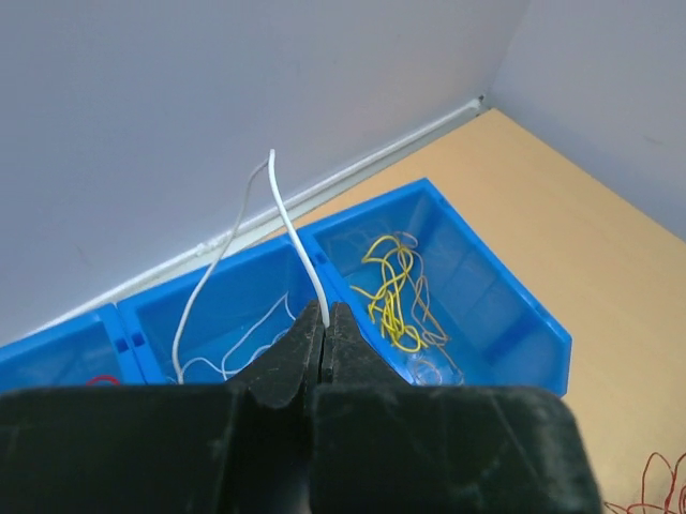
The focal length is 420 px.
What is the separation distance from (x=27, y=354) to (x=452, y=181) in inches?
20.31

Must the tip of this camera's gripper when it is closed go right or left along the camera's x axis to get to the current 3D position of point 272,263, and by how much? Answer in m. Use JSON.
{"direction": "left", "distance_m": 0.058}

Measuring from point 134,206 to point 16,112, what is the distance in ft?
0.417

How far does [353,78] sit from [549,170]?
0.356 meters

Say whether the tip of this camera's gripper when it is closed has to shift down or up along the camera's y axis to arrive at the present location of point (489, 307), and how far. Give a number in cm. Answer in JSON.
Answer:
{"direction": "down", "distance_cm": 2.7}

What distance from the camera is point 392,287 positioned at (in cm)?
47.2

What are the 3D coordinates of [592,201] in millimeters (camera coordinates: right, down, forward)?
(362, -90, 612)

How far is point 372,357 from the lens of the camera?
9.4cm

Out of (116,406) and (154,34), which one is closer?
(116,406)

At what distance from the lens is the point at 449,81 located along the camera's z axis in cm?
61.6

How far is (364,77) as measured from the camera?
47.6 cm

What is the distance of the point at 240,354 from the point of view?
410 millimetres

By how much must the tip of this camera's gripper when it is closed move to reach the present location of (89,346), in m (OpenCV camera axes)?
(-0.186, 0.046, 0.161)

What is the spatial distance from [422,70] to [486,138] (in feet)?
0.581

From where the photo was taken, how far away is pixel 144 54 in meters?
0.292

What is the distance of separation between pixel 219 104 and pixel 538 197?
0.456 metres

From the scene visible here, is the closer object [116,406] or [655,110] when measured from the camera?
[116,406]

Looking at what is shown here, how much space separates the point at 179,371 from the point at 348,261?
0.645ft

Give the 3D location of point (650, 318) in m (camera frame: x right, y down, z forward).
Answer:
(0.372, 0.068, 0.508)

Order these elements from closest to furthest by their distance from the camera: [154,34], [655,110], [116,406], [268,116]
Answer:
[116,406], [154,34], [268,116], [655,110]

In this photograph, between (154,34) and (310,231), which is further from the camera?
(310,231)

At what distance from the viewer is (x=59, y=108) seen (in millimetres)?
280

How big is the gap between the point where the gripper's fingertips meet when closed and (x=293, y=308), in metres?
0.285

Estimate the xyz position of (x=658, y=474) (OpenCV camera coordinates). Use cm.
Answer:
(30.5, 20.7, 40.5)

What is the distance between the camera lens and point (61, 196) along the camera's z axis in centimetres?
32.7

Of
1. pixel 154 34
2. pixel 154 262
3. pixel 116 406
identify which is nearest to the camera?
pixel 116 406

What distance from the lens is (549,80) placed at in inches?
25.57
